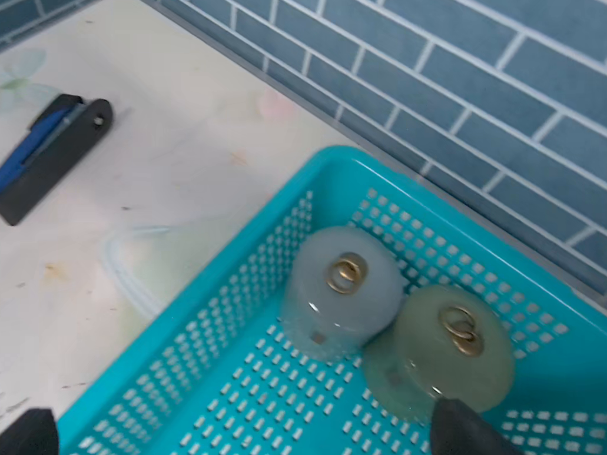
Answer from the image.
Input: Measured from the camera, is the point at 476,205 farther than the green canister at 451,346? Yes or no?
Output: yes
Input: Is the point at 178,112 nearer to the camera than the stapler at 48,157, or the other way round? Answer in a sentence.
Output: Of the stapler at 48,157 and the point at 178,112, nearest the camera position is the stapler at 48,157.
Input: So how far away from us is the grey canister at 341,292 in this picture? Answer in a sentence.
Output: The estimated depth of the grey canister at 341,292 from the camera is 11.9 in.
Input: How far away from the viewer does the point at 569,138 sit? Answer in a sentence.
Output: From the viewpoint of this photo, the point at 569,138 is 16.2 in away.
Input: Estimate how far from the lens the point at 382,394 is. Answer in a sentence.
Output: Seen from the camera, the point at 382,394 lies at a depth of 13.8 in.
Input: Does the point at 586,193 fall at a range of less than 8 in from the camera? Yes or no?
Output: no
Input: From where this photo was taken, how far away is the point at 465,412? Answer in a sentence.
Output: The point at 465,412 appears at a camera distance of 3.7 in.
